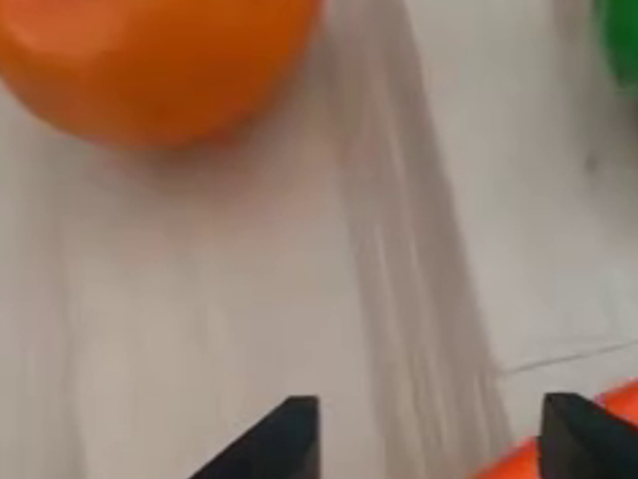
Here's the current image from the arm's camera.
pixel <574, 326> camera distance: 18 cm.
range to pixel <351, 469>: 18 cm.
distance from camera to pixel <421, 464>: 18 cm.
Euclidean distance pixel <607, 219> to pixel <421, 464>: 7 cm.
